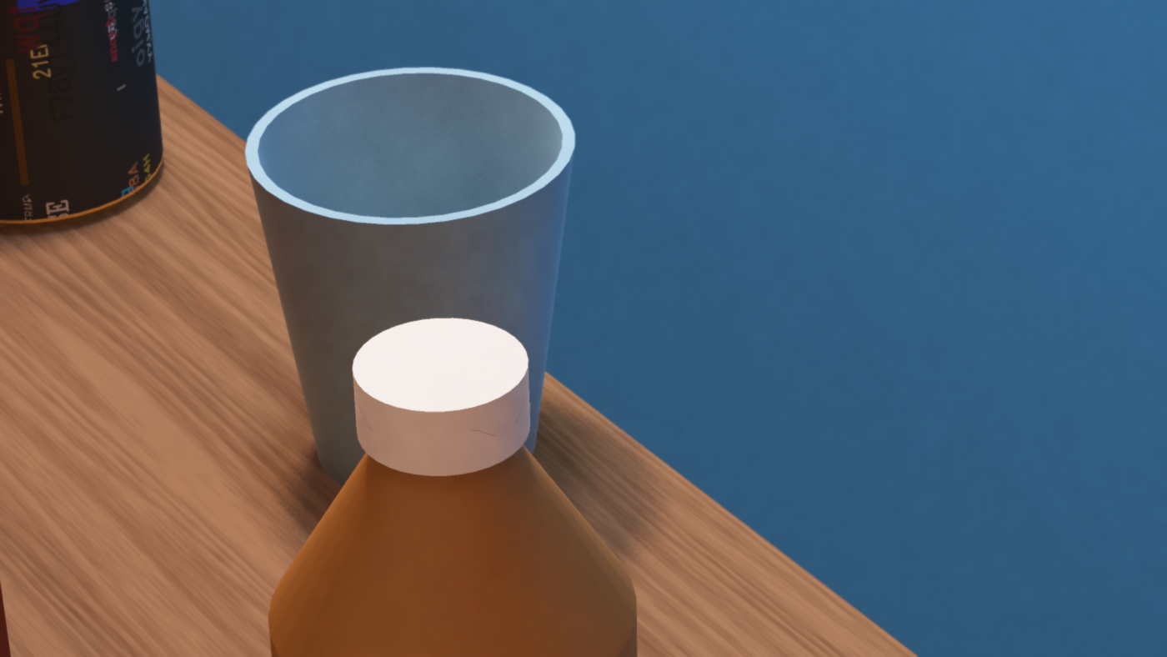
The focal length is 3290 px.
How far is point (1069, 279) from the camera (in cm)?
109.4
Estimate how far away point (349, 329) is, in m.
0.79
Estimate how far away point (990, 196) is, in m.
1.12
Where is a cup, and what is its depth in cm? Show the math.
Location: (408, 263)
Endpoints: (278, 292), (561, 244)
Span in the image = √((561 − 278)² + (292 − 244)²) = 287 px
Physical span ≈ 7.0 cm
Depth = focal length × physical span ÷ span in the image = 3290 × 7.0 ÷ 287 = 80.2 cm
